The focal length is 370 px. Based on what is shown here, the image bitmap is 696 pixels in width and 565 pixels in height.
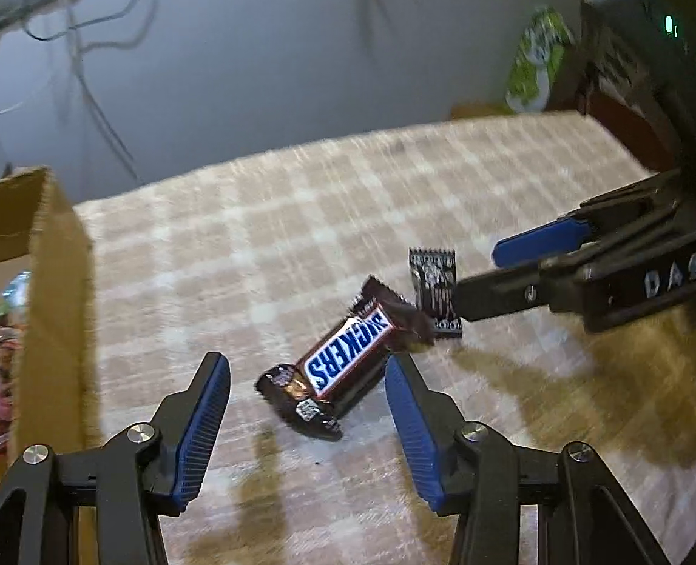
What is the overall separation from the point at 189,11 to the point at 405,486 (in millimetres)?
633

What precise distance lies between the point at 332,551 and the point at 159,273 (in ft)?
0.569

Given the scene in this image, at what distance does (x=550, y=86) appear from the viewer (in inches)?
27.18

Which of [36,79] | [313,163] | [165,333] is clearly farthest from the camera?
[36,79]

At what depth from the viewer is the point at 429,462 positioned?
0.076 m

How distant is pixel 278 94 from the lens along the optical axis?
0.612 metres

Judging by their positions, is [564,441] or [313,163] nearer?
[564,441]

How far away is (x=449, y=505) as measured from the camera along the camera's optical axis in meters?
0.066

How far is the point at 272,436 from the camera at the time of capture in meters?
0.156

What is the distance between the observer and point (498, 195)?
0.867ft

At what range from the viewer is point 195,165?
65.0 centimetres

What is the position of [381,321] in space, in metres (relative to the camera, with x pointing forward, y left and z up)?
(0.179, -0.016, -0.019)

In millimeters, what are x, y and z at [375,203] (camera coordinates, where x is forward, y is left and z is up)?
(245, -19, 52)

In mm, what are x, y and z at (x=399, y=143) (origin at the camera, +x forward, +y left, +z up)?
(281, -43, 109)

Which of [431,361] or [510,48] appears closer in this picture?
[431,361]

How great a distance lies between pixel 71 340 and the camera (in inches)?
5.86

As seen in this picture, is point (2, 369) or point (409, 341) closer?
point (2, 369)

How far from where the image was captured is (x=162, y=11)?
402 mm

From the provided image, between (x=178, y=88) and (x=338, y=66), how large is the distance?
295 mm

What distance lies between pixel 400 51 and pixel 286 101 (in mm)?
256

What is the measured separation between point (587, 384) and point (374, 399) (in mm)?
130

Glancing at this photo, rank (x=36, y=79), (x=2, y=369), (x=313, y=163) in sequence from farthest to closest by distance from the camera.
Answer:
1. (x=36, y=79)
2. (x=313, y=163)
3. (x=2, y=369)

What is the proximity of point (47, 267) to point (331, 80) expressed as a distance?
63.6 centimetres
